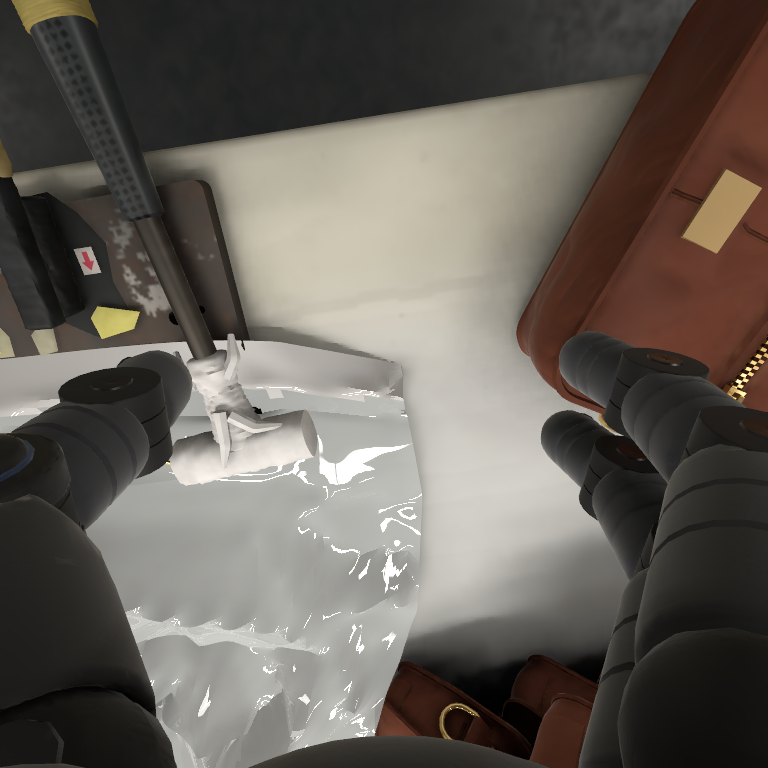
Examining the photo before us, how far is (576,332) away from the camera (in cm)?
19.3

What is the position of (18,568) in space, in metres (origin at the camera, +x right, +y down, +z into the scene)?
(-0.051, 0.026, 0.061)

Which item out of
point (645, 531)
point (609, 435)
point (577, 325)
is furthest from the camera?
point (577, 325)

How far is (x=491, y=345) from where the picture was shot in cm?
26.3

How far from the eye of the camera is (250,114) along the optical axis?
85.2cm

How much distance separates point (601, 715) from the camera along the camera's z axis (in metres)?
0.071

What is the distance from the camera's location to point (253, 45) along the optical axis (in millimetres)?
807

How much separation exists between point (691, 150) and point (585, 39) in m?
0.889

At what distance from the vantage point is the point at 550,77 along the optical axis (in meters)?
0.837

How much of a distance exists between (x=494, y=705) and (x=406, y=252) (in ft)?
1.380

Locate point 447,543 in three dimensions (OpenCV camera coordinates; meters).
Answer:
(0.047, 0.118, 0.327)

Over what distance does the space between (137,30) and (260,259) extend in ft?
2.888

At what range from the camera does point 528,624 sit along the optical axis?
36.7cm

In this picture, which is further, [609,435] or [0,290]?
[0,290]

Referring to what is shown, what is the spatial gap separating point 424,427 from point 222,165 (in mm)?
186

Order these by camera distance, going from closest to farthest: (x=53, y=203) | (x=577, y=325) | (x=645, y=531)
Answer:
(x=645, y=531) → (x=577, y=325) → (x=53, y=203)

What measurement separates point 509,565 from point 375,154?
297mm

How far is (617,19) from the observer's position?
80.2 cm

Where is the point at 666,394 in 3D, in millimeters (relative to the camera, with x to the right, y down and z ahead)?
(67, 3, 105)

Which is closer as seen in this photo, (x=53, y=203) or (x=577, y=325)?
(x=577, y=325)

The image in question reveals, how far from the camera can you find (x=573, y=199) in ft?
0.754

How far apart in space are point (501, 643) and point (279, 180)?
390mm
